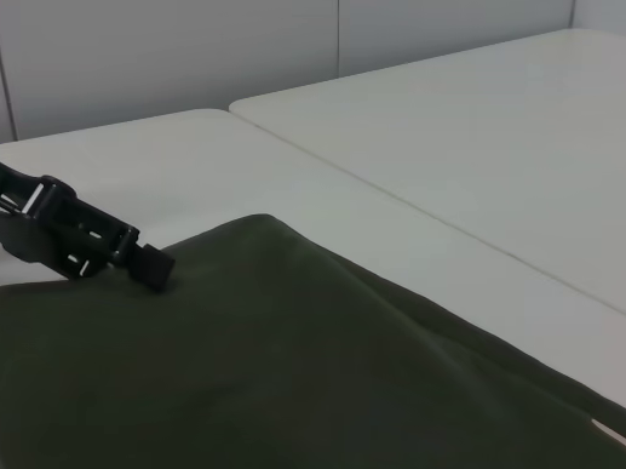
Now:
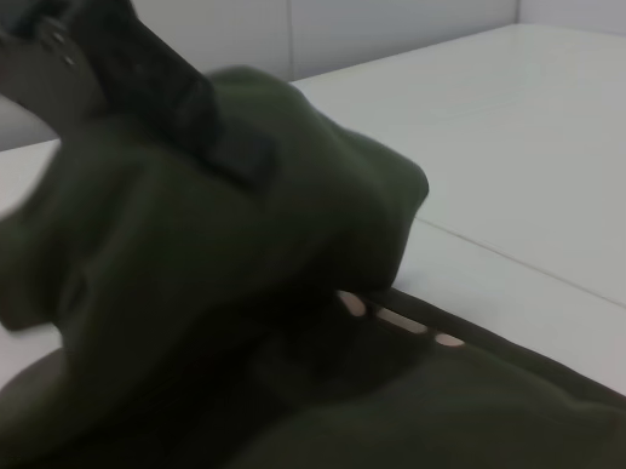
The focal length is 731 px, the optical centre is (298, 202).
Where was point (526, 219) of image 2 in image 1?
[581, 241]
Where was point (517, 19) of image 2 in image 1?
[571, 23]
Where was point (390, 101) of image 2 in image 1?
[439, 104]
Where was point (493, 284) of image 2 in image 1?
[546, 310]
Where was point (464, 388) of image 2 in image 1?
[514, 424]
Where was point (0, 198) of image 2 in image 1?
hidden
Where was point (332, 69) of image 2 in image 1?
[379, 67]
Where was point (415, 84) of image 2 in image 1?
[465, 87]
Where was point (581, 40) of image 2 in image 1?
out of view
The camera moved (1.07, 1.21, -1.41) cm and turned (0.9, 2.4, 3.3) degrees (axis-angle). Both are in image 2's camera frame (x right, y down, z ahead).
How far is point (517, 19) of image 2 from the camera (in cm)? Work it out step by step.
Same point in image 1: (571, 23)
Lens distortion: small
Without the rotation = (571, 23) rotated by (-0.9, -2.4, -3.3) degrees = (526, 23)
Disparity in x = 526 − 517 = 9 px, too small to triangulate
Depth ≈ 114.2 cm
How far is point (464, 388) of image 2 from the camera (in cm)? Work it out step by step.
Same point in image 1: (514, 424)
Lens distortion: small
Without the rotation = (514, 424) rotated by (-0.9, -2.4, -3.3) degrees = (495, 422)
Disparity in y = 422 − 388 = 34 px
Pixels from centre = 422 − 202 = 220 px
Depth = (focal length × move down − pixels from centre × move ahead) / disparity = (731 × 1.21 − 220 × (-1.41)) / 34 = (884.51 − (-310.2)) / 34 = 1194.71 / 34 = 35.1 cm
